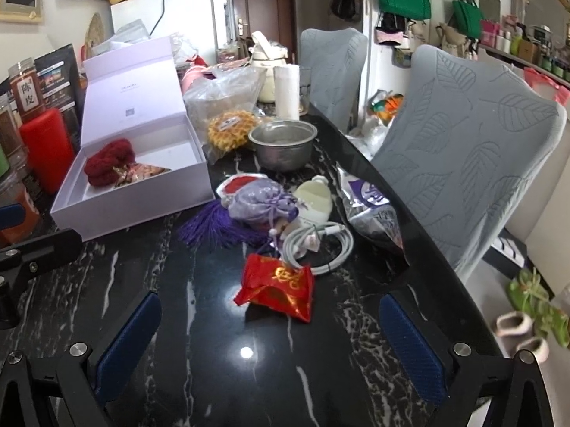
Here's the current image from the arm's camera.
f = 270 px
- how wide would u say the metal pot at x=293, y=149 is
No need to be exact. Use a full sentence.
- The real-world width of the metal pot at x=293, y=149 is close to 3 inches.
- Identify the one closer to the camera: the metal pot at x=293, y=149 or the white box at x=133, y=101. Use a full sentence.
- Of the metal pot at x=293, y=149 and the white box at x=133, y=101, the camera is closer to the metal pot.
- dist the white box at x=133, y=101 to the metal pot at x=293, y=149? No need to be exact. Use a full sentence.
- Taking depth into account, the white box at x=133, y=101 and the metal pot at x=293, y=149 are 14 inches apart.
